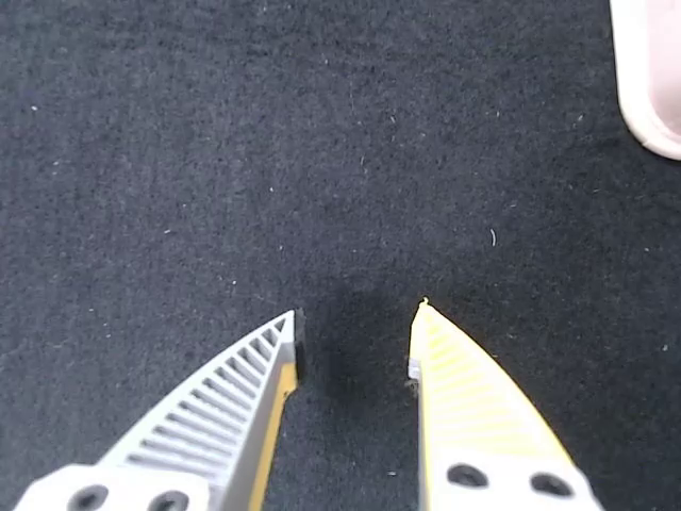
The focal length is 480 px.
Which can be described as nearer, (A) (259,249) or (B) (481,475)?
(B) (481,475)

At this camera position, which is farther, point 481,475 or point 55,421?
point 55,421

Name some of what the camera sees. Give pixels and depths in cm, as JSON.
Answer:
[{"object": "basket", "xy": [651, 75], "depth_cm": 14.2}]

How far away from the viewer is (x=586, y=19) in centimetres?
15.0

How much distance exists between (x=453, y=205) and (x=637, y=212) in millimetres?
54

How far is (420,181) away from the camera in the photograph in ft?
0.484

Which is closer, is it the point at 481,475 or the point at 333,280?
the point at 481,475

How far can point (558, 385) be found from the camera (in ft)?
0.460

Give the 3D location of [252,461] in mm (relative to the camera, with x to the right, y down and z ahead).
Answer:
(-16, 38, 90)

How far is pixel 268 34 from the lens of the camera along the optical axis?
6.09 inches

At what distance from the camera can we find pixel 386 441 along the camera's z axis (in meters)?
0.142

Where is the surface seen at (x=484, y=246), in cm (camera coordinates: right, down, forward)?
(4.4, -0.3, 14.5)

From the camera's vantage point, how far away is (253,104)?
153mm

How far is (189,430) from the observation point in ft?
0.297

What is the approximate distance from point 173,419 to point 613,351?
121 millimetres

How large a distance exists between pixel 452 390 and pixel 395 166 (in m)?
0.075

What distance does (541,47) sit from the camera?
0.150 metres

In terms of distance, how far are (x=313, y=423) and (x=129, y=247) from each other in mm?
78
